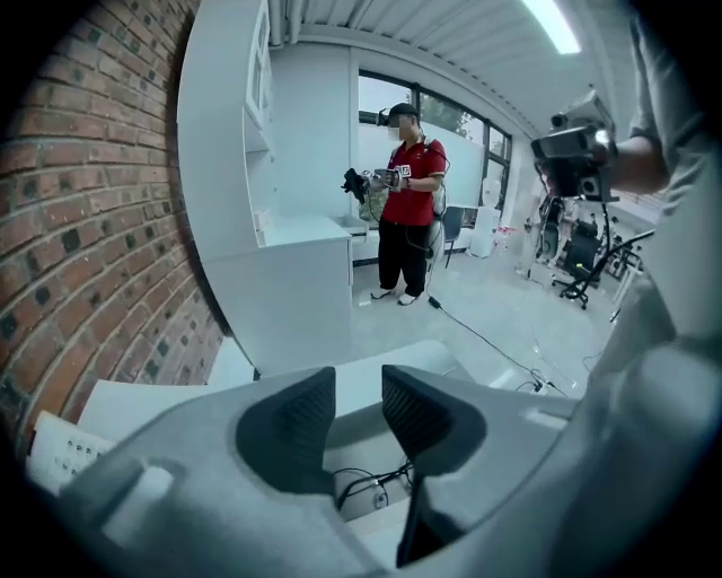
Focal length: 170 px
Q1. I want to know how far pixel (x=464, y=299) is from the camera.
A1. About 158.4 cm

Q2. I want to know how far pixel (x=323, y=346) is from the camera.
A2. About 92.7 cm

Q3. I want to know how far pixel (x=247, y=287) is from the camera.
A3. About 62.3 cm

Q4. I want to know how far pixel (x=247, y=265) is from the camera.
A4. About 58.2 cm

